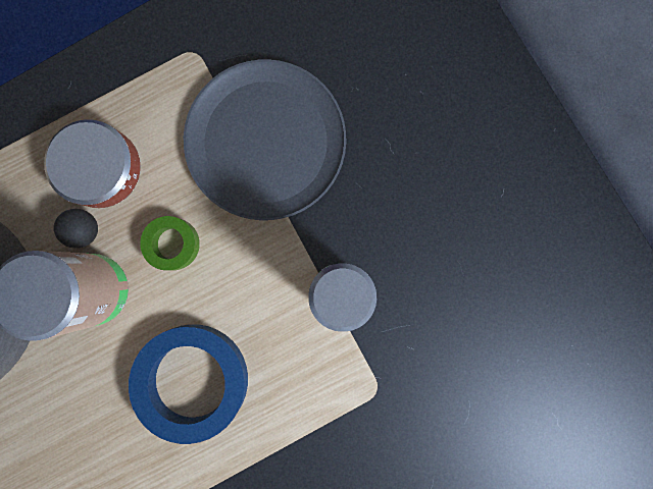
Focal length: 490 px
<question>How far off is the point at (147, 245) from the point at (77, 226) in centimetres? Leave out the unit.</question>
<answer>7</answer>
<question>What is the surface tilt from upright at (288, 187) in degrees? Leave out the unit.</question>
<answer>90</answer>
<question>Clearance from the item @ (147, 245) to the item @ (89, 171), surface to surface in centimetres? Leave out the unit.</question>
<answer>4</answer>
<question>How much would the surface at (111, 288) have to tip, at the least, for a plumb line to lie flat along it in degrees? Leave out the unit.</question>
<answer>0</answer>
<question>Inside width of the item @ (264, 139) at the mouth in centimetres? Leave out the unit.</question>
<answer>16</answer>
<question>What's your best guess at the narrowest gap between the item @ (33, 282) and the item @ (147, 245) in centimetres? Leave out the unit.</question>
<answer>3</answer>
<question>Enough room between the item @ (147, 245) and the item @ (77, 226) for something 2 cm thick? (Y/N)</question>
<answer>Y</answer>
